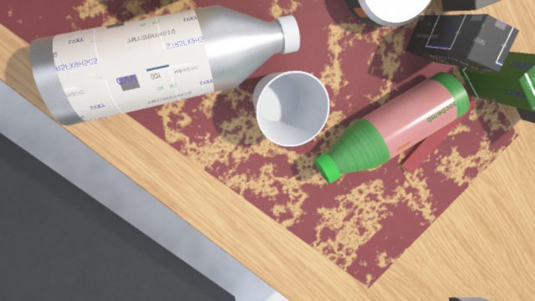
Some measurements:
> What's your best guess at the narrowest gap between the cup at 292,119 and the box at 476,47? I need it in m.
About 0.114 m.
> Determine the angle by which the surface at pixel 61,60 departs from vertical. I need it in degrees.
About 60°.
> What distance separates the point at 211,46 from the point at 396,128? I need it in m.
About 0.196 m.
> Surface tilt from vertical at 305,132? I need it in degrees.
About 9°.
